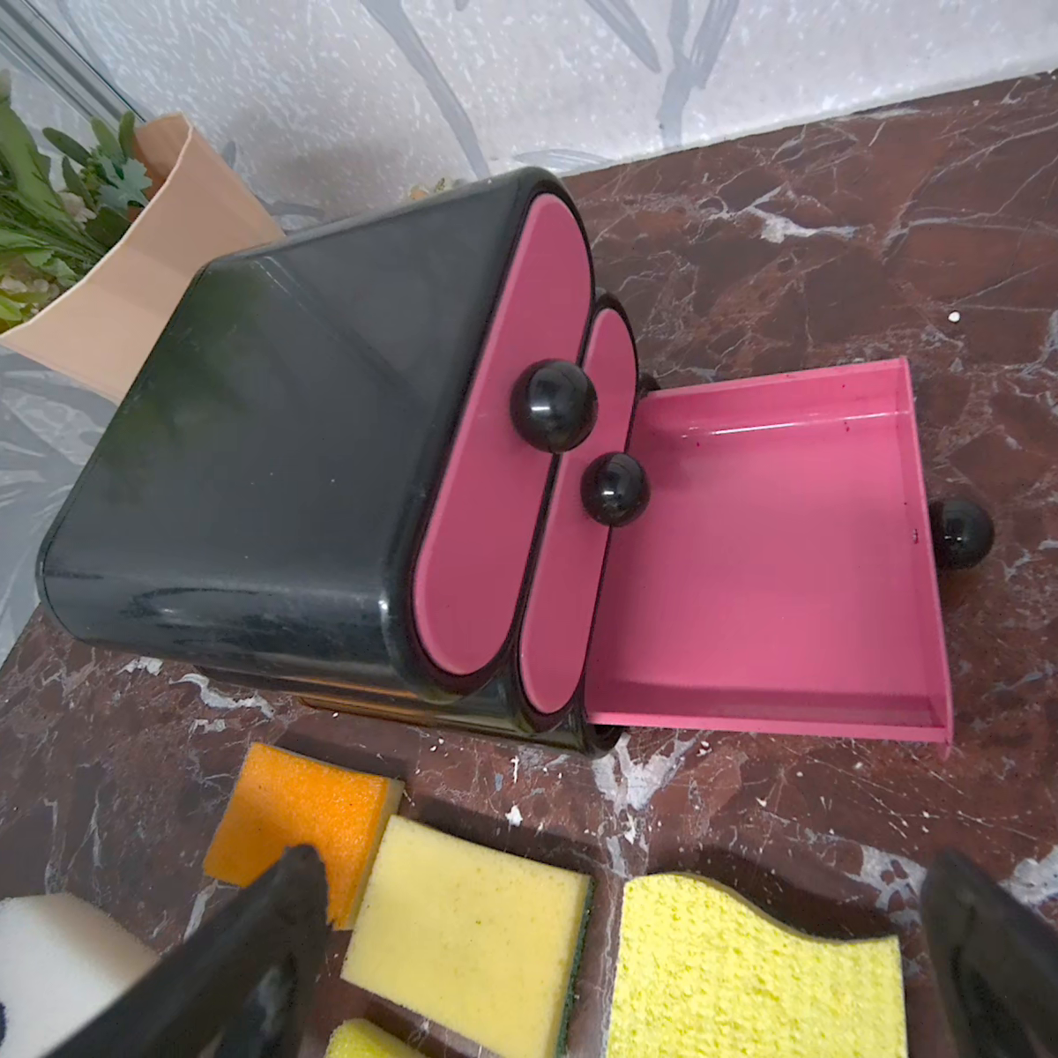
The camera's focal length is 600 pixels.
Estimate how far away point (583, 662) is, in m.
0.26
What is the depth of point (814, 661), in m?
0.28
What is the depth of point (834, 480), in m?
0.32
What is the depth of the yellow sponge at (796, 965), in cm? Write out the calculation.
True size ≈ 11.0 cm
Edge pixels: (617, 965), (900, 965)
Size in the image = 900 - 617 = 283 px
Depth = focal length · true size / size in the image = 600 · 11.0 / 283 = 23.3 cm
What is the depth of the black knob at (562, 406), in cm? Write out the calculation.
True size ≈ 3.0 cm
Edge pixels: (510, 406), (597, 406)
Size in the image = 597 - 510 = 87 px
Depth = focal length · true size / size in the image = 600 · 3.0 / 87 = 20.7 cm
